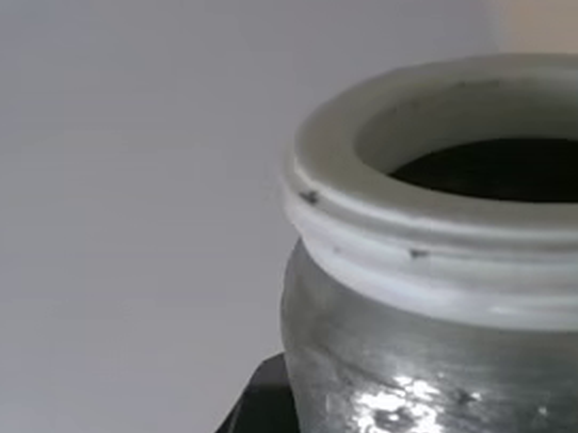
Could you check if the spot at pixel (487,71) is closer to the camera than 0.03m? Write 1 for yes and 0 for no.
0

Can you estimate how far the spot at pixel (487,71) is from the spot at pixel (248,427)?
0.037m.

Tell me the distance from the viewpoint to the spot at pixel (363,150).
0.068m.

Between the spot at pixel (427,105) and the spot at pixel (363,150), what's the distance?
0.007m.

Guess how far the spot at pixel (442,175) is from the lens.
0.073m.

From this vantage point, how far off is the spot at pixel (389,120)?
0.070m.

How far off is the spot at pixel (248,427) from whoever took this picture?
0.074m.

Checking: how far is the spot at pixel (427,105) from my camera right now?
0.071m.

